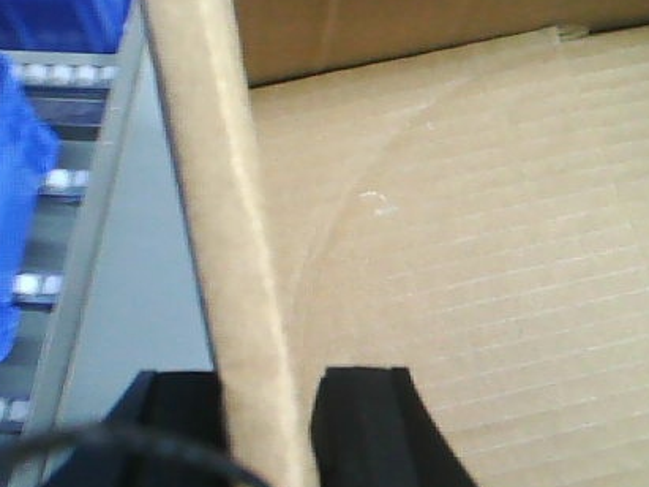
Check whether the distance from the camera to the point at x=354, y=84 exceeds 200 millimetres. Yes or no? Yes
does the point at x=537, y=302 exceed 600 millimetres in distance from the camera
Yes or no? No
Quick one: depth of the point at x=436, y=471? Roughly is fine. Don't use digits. Eighty-nine millimetres
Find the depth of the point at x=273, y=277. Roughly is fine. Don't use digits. Ninety-six millimetres
